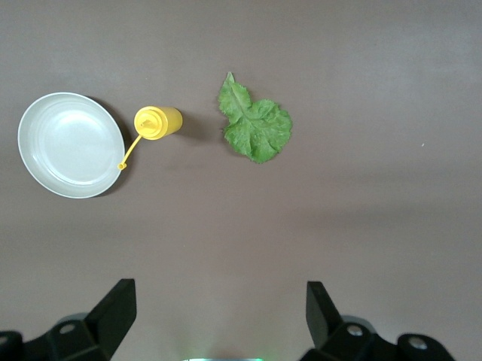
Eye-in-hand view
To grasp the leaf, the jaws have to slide right.
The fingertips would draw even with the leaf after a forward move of 39.2 centimeters.
